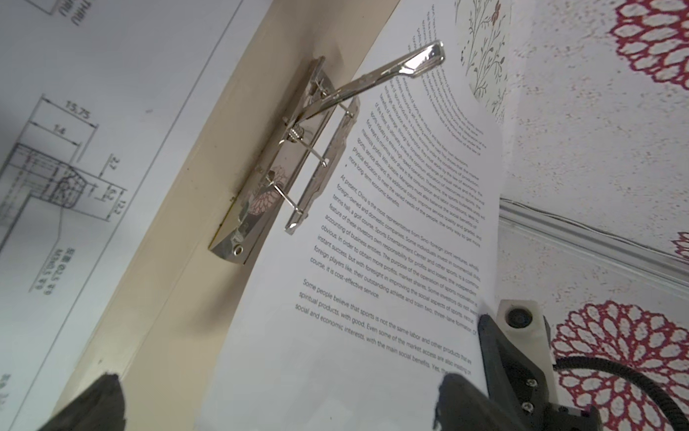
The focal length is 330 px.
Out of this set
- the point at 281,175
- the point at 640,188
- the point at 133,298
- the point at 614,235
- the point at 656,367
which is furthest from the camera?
the point at 614,235

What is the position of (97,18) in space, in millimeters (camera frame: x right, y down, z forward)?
(-70, -53, 81)

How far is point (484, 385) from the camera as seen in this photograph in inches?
10.03

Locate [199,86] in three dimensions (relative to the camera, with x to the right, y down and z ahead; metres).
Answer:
(-0.054, -0.045, 0.114)

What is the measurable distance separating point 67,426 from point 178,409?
0.395ft

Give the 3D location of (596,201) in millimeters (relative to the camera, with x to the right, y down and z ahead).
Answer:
(423, -25, 658)

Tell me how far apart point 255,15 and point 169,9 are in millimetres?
35

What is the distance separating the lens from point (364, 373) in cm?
19.9

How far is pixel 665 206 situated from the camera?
0.59 metres

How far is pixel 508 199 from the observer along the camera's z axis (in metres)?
0.80

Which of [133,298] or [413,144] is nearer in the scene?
[133,298]

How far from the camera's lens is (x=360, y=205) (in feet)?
0.67

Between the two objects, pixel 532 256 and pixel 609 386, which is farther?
pixel 532 256

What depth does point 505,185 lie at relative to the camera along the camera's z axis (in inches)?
29.70

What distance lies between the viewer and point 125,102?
9.5cm

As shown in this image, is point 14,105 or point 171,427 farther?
point 171,427

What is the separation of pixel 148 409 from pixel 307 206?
0.12 meters

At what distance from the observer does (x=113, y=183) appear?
0.10 metres

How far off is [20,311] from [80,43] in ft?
0.27

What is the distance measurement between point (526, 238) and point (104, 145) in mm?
833

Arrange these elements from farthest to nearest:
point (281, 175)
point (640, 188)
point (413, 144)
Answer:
1. point (640, 188)
2. point (413, 144)
3. point (281, 175)

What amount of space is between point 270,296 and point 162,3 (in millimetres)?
128

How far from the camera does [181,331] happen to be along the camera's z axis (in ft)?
0.49
